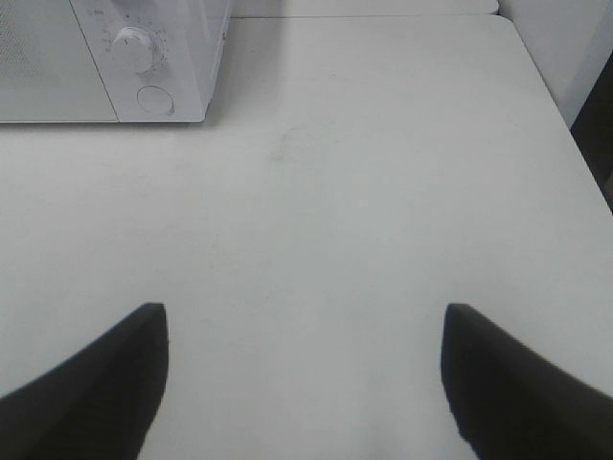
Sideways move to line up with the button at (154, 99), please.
Left 14.7 cm.
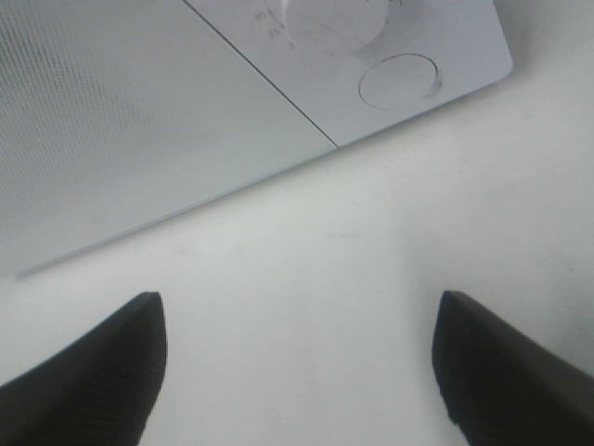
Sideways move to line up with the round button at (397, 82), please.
Right 4.8 cm.
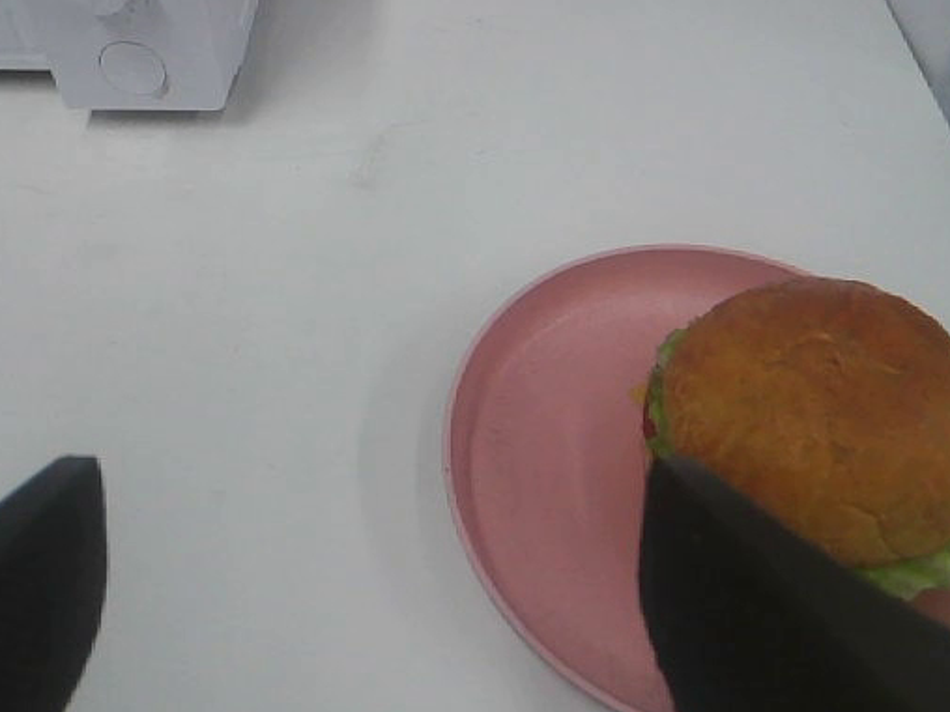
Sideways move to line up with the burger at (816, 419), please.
Right 13.8 cm.
